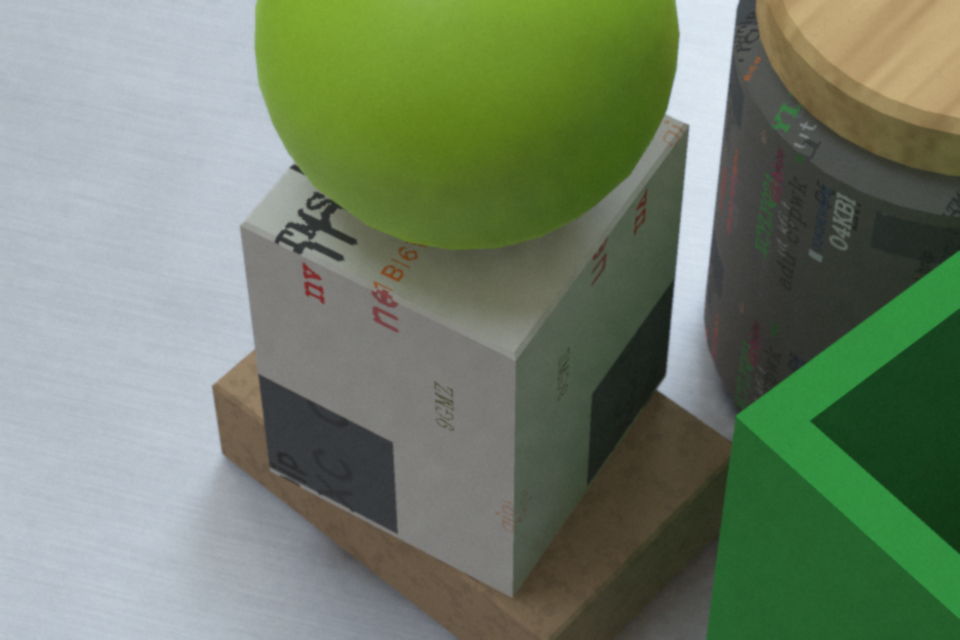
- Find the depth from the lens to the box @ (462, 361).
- Looks like 0.441 m.
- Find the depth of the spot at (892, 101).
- Looks like 0.452 m.
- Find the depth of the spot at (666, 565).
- Looks like 0.518 m.
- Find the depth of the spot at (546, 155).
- Looks like 0.405 m.
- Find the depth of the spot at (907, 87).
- Looks like 0.454 m.
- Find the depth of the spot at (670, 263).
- Looks like 0.490 m.
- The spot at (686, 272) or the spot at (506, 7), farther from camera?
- The spot at (686, 272), I'd say.
